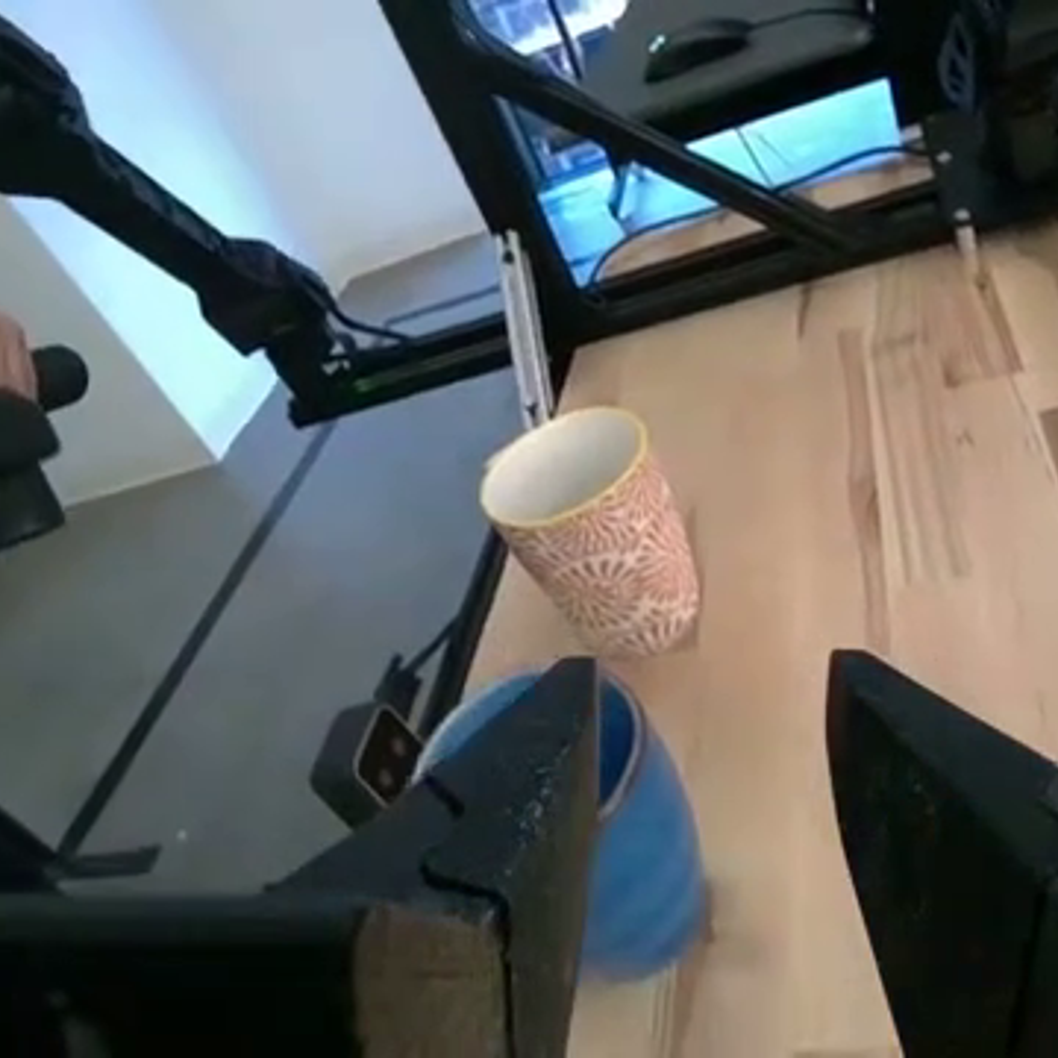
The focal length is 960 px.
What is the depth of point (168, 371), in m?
3.06
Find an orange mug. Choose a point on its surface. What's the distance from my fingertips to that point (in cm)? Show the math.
Where the fingertips would meet: pixel (715, 693), depth ≈ 10.9 cm
Orange mug: pixel (615, 512), depth ≈ 42.2 cm
Forward = object depth − fingertip depth = 42.2 − 10.9 = 31.3 cm
Right of the fingertips ≈ -1.4 cm
Down from the fingertips ≈ -2.7 cm
Distance = √(forward² + right² + down²) = √(31.3² + (-1.4)² + (-2.7)²) = 31.4 cm
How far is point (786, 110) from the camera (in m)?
0.99
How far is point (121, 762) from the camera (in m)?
2.08
